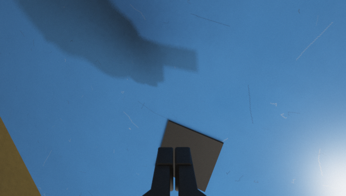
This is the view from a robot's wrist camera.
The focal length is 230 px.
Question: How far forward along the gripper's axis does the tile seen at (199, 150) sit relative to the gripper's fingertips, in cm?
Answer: 6.7 centimeters.

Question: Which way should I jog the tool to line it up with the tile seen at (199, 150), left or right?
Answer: Right.

